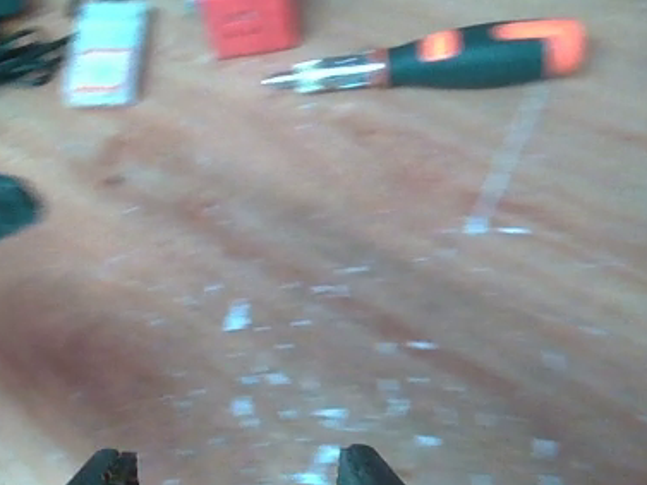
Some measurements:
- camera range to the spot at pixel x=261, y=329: 14.4 in
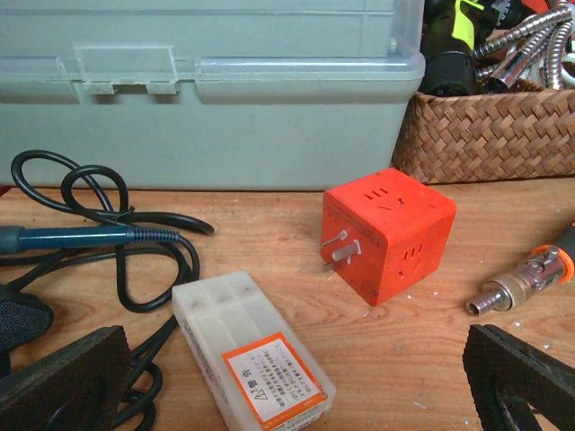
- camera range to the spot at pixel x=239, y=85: 9.9 in
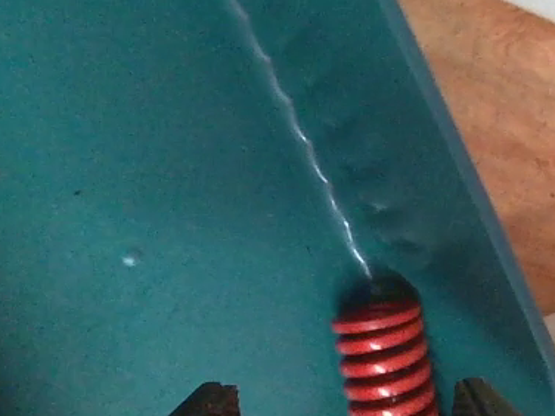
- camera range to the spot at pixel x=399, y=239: 7.1 in
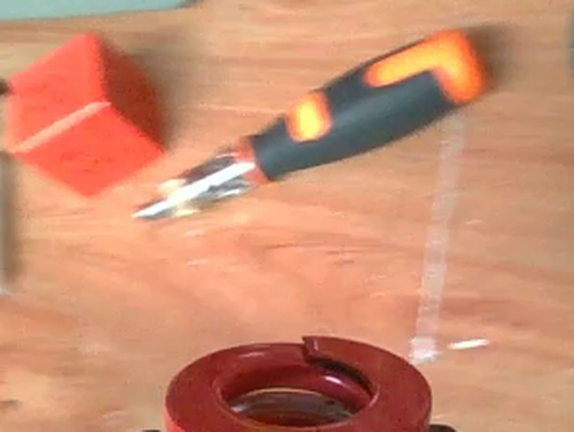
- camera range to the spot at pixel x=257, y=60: 16.7 in
